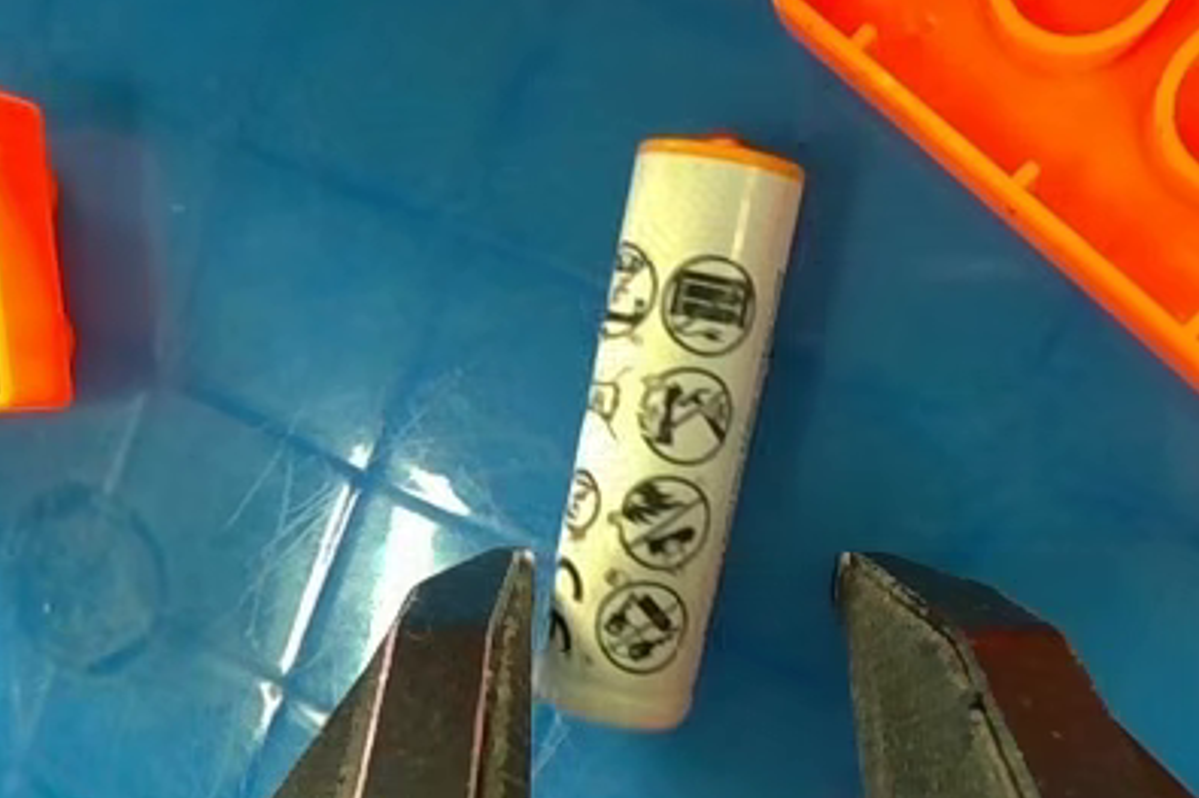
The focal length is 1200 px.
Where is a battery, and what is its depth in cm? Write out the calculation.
Pixel: (681, 471)
Endpoints: (609, 723), (726, 140)
Apparent size = √((726 − 609)² + (723 − 140)²) = 595 px
Real size ≈ 5.0 cm
Distance from the camera = focal length × real size / apparent size = 1200 × 5.0 / 595 = 10.1 cm
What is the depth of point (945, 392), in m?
0.103
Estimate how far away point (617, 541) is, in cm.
10.3
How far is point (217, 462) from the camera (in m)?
0.127
